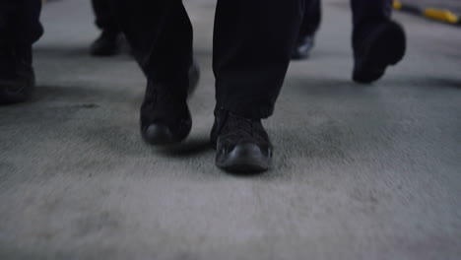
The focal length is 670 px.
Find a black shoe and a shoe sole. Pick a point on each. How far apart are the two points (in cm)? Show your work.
Black shoe: pixel (167, 112), depth ~ 138.3 cm
Shoe sole: pixel (381, 53), depth ~ 187.0 cm
Difference in the image plane ~ 57.7 cm
Depth difference = 187.0 - 138.3 = 48.7 cm
Straight-line distance = sqrt(difference in the image plane**2 + depth difference**2) = sqrt(57.7**2 + 48.7**2) = 75.5 cm
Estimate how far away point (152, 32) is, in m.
1.331
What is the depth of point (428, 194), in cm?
123.2
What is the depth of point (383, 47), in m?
1.865
